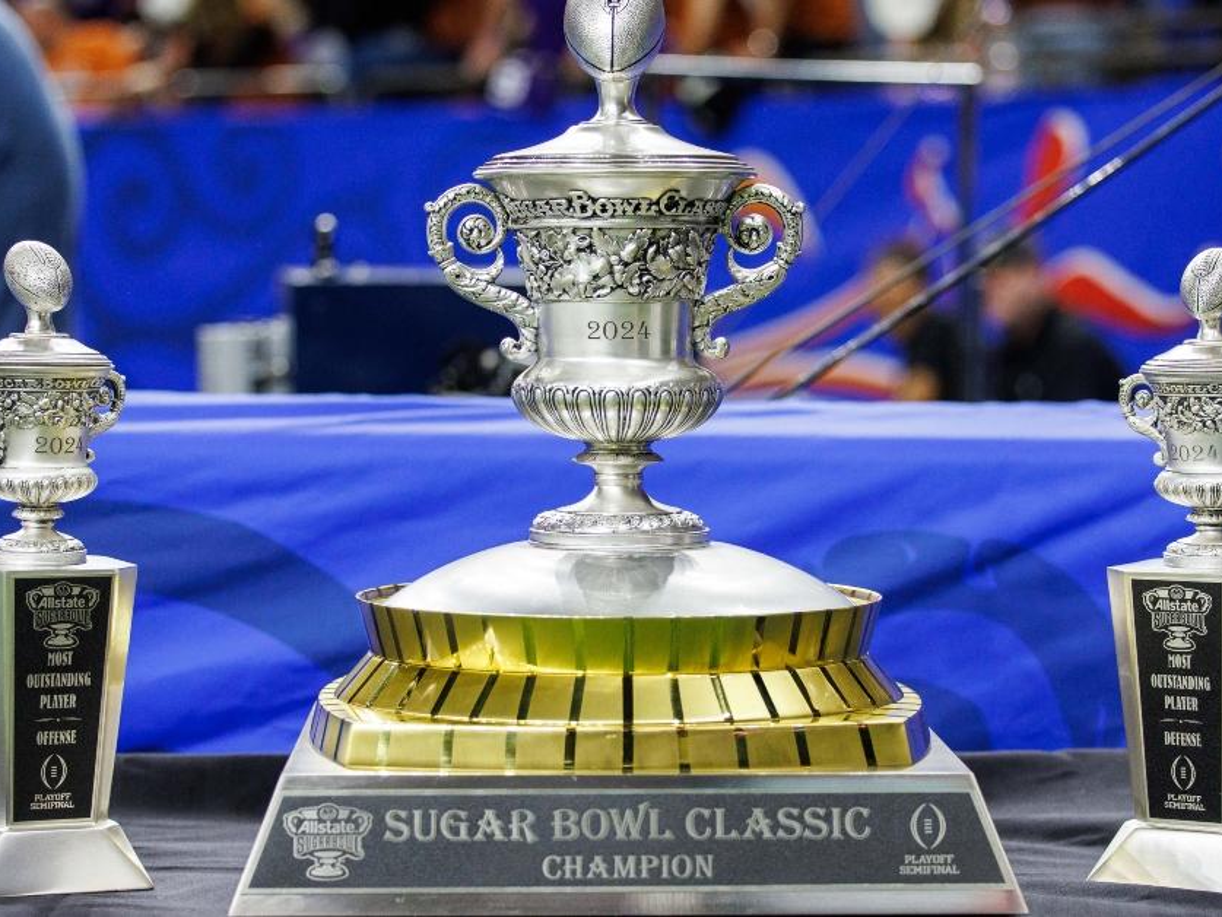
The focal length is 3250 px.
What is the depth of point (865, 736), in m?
1.96
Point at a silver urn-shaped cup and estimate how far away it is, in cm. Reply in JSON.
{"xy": [38, 413], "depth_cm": 210.3}
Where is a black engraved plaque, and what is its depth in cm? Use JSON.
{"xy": [624, 838], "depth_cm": 190.2}
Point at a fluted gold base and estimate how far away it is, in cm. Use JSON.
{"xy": [621, 692], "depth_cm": 197.0}
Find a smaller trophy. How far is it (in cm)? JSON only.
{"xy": [31, 621], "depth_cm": 208.0}
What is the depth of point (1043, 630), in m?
2.50
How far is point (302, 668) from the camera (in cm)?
249.5
